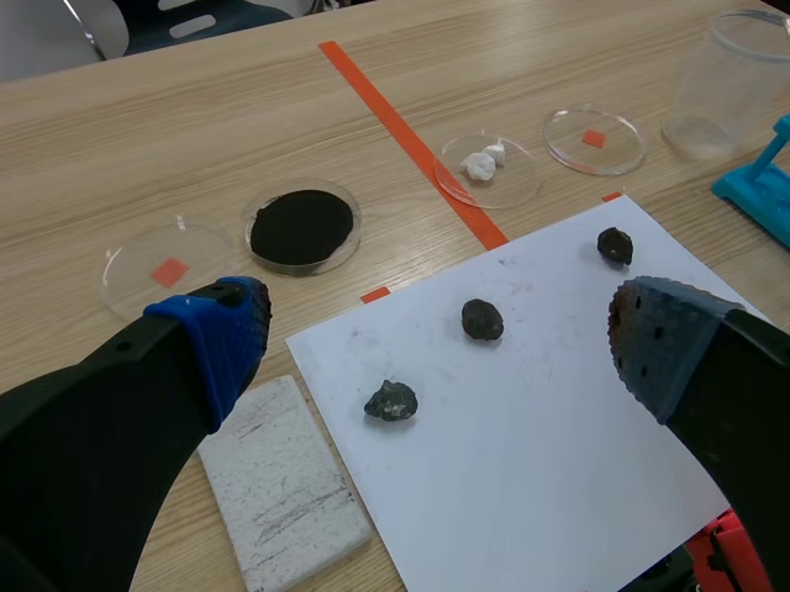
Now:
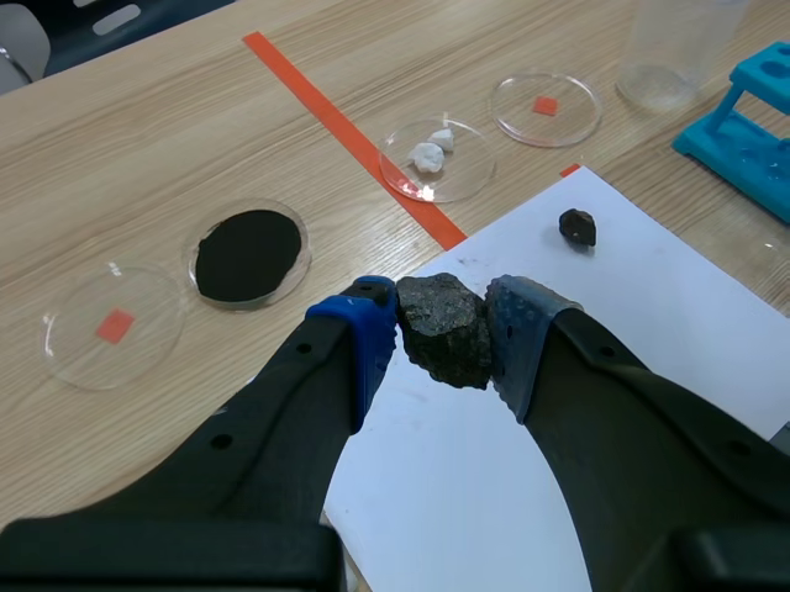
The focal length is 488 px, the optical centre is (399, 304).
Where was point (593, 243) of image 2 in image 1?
[628, 262]
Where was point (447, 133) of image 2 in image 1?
[500, 148]
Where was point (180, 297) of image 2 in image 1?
[234, 256]
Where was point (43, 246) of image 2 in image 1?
[113, 194]
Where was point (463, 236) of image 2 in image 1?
[505, 239]
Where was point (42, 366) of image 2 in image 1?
[95, 299]
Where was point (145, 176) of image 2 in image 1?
[214, 148]
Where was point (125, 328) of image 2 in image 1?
[178, 275]
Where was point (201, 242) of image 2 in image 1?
[259, 211]
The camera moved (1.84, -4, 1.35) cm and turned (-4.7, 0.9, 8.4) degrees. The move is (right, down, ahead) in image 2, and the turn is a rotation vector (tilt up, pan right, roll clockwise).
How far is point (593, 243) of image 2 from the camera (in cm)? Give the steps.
Same point in image 1: (628, 262)
Lens distortion: small
Without the rotation = (628, 262) rotated by (4.7, -0.9, -8.4) degrees = (610, 189)
Shift in y = 189 - 243 = -54 px
Pixels from centre = 189 - 304 = -115 px
Depth = (focal length * move down - pixels from centre * move ahead) / shift = (488 * (-4) - (-115) * 1.35) / (-54) = (-1952 - (-155.25)) / (-54) = -1796.75 / (-54) = 33.3 cm
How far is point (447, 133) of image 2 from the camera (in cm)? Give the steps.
Same point in image 1: (500, 148)
Lens distortion: small
Without the rotation = (500, 148) rotated by (4.7, -0.9, -8.4) degrees = (468, 90)
Shift in y = 90 - 133 = -43 px
Pixels from centre = 90 - 304 = -214 px
Depth = (focal length * move down - pixels from centre * move ahead) / shift = (488 * (-4) - (-214) * 1.35) / (-43) = (-1952 - (-288.9)) / (-43) = -1663.1 / (-43) = 38.7 cm
